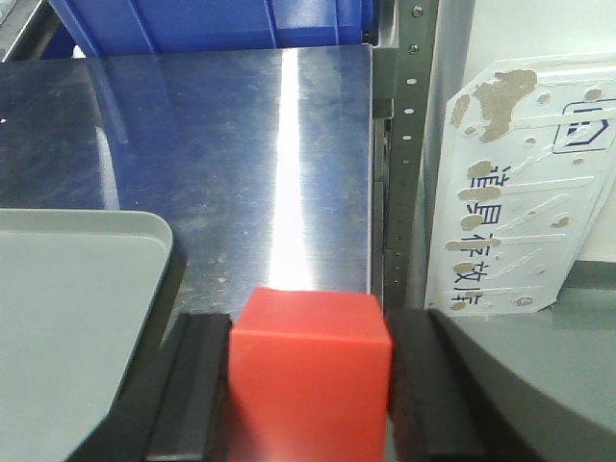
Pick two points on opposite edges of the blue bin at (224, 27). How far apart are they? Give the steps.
Physical size ≈ 32.3 cm
Endpoints: (66, 27), (369, 27)
Size in the image = 369 - 66 = 303 px
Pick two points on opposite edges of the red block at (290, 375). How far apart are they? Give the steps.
Physical size ≈ 3.3 cm
Endpoints: (229, 375), (389, 375)
Size in the image = 389 - 229 = 160 px
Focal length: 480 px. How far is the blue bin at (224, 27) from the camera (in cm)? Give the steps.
Distance from the camera = focal length · physical size / size in the image = 480 · 32.3 / 303 = 51.2 cm
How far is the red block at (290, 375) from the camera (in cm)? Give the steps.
Distance from the camera = focal length · physical size / size in the image = 480 · 3.3 / 160 = 9.9 cm
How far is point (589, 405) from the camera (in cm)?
98.5
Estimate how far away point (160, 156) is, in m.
0.404
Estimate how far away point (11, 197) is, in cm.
38.7
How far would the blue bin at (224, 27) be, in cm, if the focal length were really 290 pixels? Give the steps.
Distance from the camera = focal length · physical size / size in the image = 290 · 32.3 / 303 = 30.9 cm
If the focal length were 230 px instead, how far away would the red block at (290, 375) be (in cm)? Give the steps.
Distance from the camera = focal length · physical size / size in the image = 230 · 3.3 / 160 = 4.7 cm
